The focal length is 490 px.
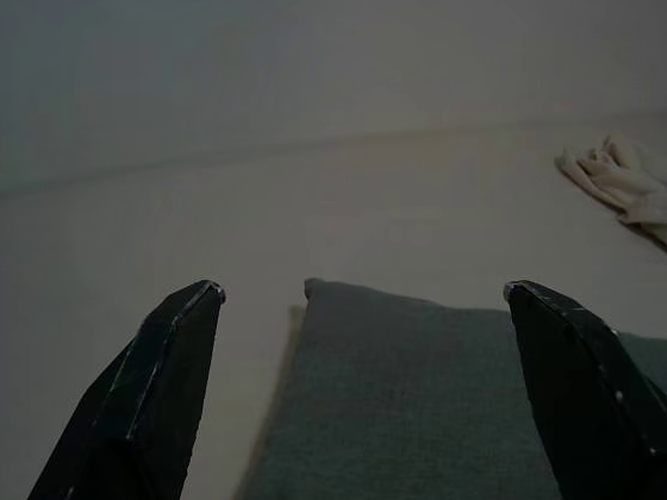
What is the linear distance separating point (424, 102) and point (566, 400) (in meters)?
0.79

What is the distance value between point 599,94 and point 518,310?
94.4 cm

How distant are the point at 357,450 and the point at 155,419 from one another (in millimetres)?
249

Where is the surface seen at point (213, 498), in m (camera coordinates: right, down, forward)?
(-0.085, 0.176, 0.344)

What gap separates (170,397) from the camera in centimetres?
7.8

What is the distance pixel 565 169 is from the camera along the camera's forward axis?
0.79m

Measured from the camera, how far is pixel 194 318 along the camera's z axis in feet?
0.30

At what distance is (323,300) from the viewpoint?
0.40 m

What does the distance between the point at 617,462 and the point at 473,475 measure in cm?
23.7

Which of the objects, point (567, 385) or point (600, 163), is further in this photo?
point (600, 163)

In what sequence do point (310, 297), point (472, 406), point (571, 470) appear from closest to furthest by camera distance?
point (571, 470) < point (472, 406) < point (310, 297)

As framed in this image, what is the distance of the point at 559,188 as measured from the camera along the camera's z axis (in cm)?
75.2

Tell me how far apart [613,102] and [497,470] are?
0.85 m

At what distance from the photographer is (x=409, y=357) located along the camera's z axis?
13.69 inches

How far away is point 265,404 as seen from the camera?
1.330 ft

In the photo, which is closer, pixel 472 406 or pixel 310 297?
pixel 472 406

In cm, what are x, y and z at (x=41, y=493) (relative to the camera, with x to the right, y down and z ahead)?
(-3.7, 3.0, 6.0)

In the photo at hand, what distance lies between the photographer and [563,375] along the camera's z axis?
3.40 inches

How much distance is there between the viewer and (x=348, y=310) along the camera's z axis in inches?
15.26

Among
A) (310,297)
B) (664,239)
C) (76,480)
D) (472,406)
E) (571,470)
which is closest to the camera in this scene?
(76,480)

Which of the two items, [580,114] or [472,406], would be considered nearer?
[472,406]

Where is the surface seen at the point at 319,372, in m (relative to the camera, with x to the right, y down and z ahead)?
(-0.010, 0.086, 0.344)
